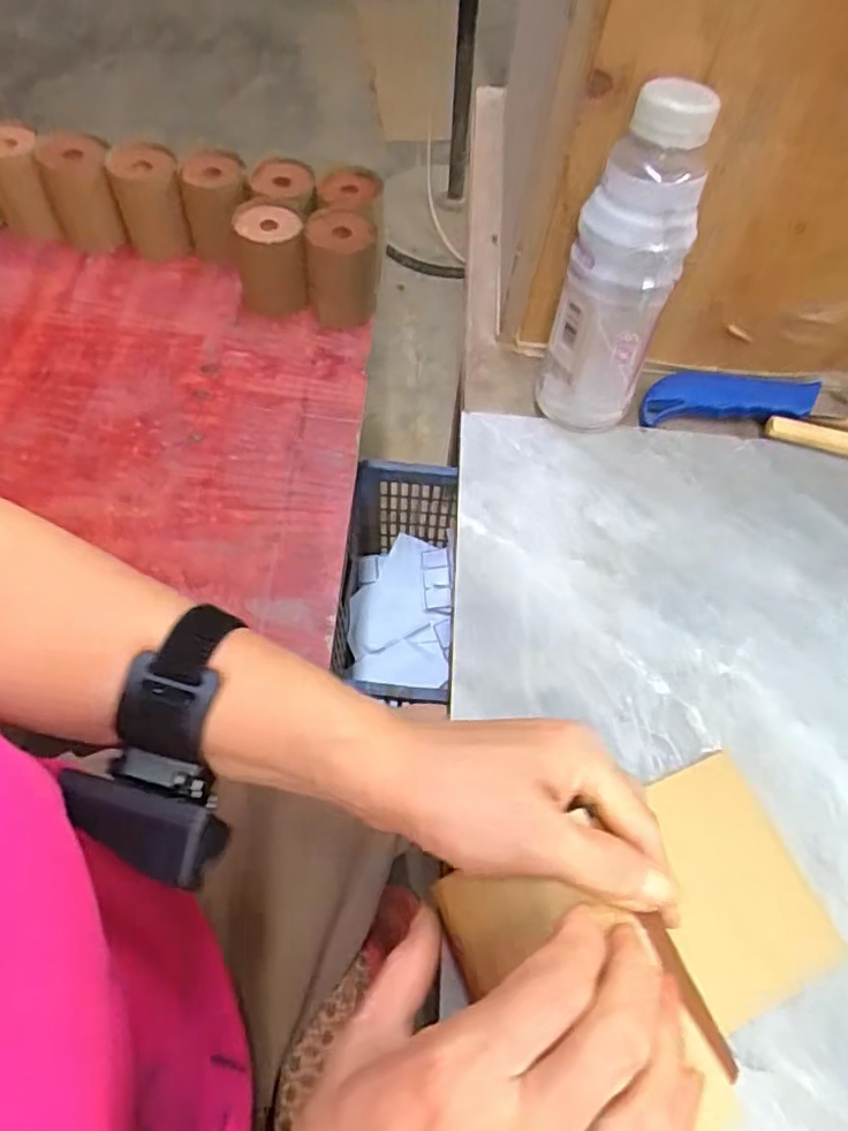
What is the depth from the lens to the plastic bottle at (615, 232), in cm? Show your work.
Opposite edges: (696, 82), (560, 426)
Physical size across the line of sight ≈ 22.5 cm
Size in the image = √((696 − 560)² + (426 − 82)²) = 370 px
Focal length ≈ 680 px
Distance = focal length × physical size / size in the image = 680 × 22.5 / 370 = 41.4 cm
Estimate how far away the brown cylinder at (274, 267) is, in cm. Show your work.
Opposite edges: (266, 202), (272, 317)
Physical size across the line of sight ≈ 14.3 cm
Size in the image = √((272 − 266)² + (317 − 202)²) = 115 px
Distance = focal length × physical size / size in the image = 680 × 14.3 / 115 = 84.6 cm
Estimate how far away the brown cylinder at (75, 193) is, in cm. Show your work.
Opposite edges: (65, 133), (93, 252)
Physical size across the line of sight ≈ 15.4 cm
Size in the image = √((93 − 65)² + (252 − 133)²) = 122 px
Distance = focal length × physical size / size in the image = 680 × 15.4 / 122 = 85.8 cm
